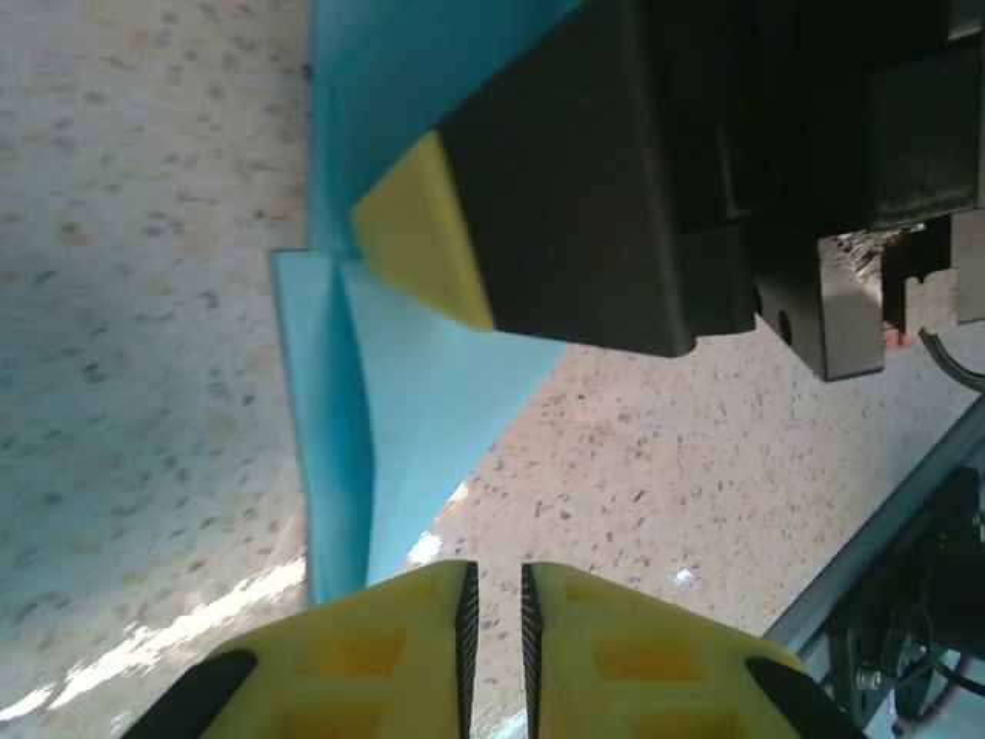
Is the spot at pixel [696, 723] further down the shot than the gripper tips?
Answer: yes
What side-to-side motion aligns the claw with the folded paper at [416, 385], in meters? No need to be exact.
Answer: 0.02 m left
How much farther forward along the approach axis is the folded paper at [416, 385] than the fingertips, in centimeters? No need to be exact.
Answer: approx. 6 cm
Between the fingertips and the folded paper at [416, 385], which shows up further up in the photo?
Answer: the folded paper at [416, 385]
